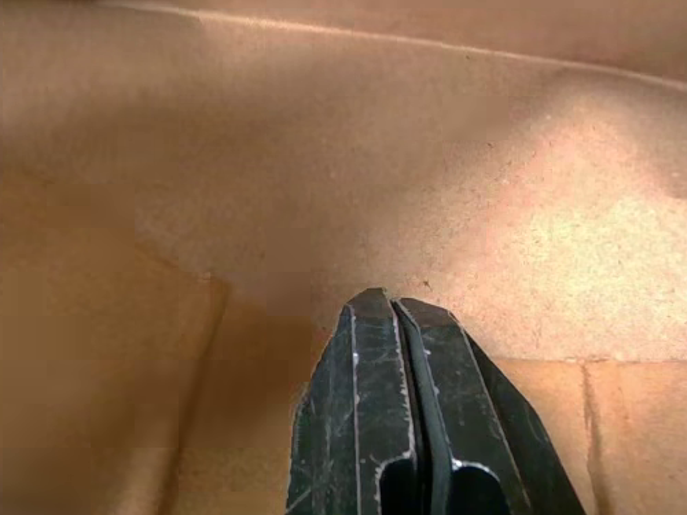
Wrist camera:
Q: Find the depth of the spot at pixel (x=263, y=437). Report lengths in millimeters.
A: About 88 mm.
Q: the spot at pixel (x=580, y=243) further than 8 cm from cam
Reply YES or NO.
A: YES.
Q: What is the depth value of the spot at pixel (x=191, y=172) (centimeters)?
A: About 11.5 cm.
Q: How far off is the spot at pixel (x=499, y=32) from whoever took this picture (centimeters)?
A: About 12.9 cm.
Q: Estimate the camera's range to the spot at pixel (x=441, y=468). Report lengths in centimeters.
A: About 6.0 cm.
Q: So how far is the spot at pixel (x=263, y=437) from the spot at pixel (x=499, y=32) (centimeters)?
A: About 10.6 cm.
